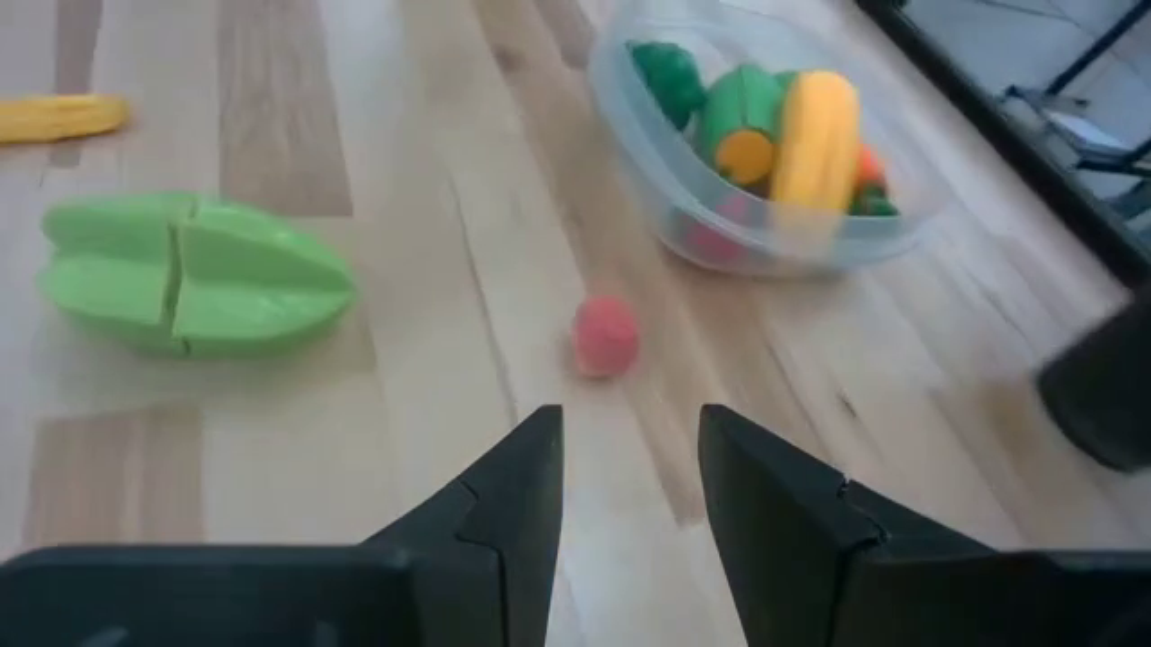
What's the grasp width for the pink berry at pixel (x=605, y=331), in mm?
23 mm.
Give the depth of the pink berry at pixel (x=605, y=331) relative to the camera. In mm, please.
208 mm.
